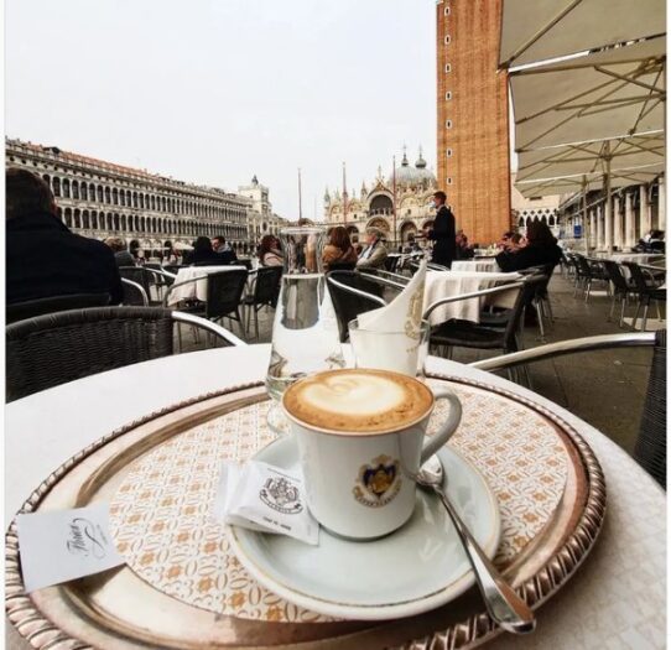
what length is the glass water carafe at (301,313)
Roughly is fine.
0.19 meters

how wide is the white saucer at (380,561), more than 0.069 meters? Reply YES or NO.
YES

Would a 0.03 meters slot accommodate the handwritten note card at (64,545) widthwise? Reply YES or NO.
NO

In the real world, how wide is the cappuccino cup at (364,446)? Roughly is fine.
0.09 meters

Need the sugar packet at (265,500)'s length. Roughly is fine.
0.06 meters

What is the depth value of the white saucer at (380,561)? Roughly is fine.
0.28 meters

